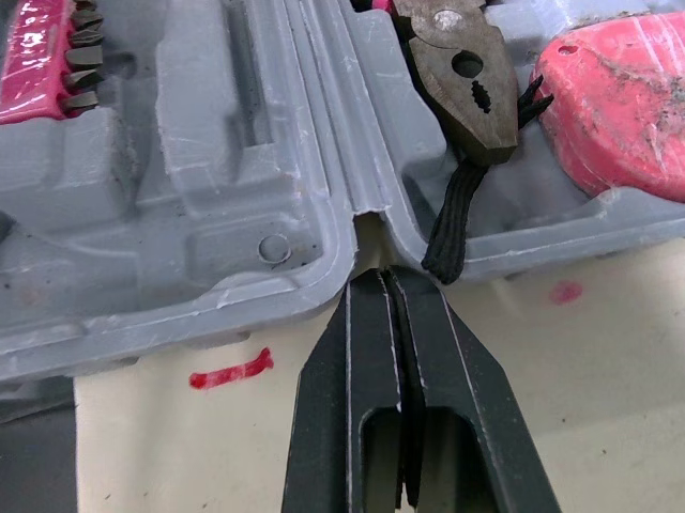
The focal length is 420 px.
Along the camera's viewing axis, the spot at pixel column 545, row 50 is 11.6 cm out.
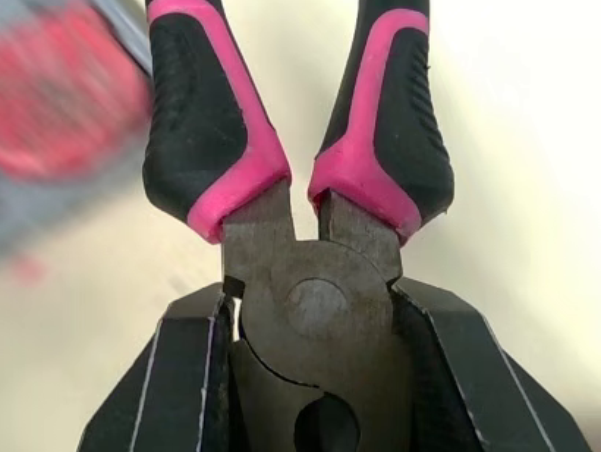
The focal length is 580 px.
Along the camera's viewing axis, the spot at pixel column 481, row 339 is 7.3 cm out.
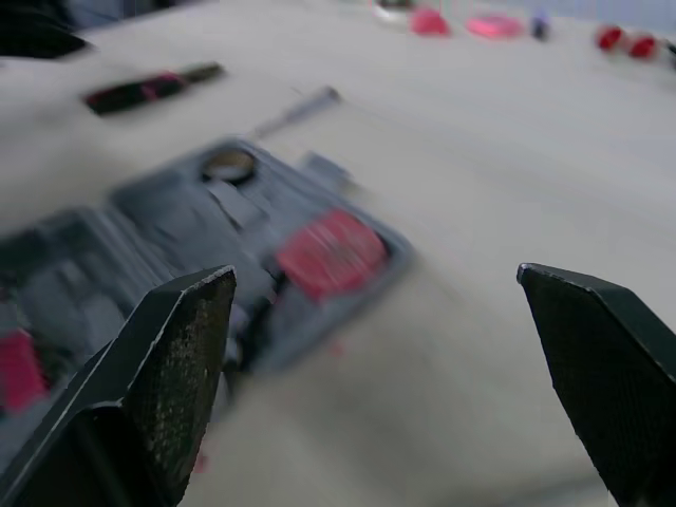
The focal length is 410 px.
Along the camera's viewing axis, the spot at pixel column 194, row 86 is 45.9 cm out.
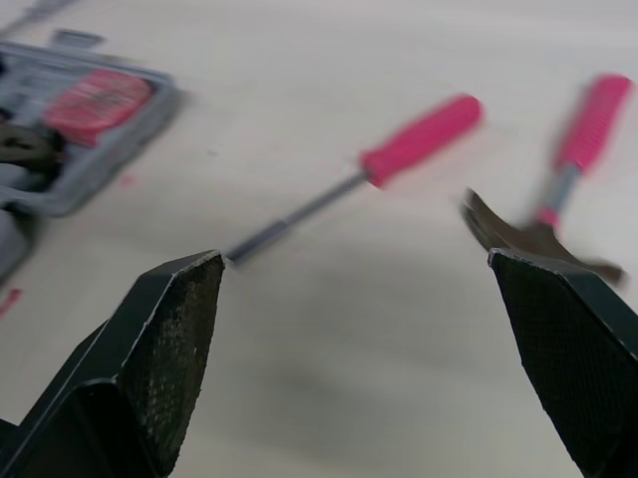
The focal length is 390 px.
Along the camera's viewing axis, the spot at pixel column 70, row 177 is 19.8 cm out.
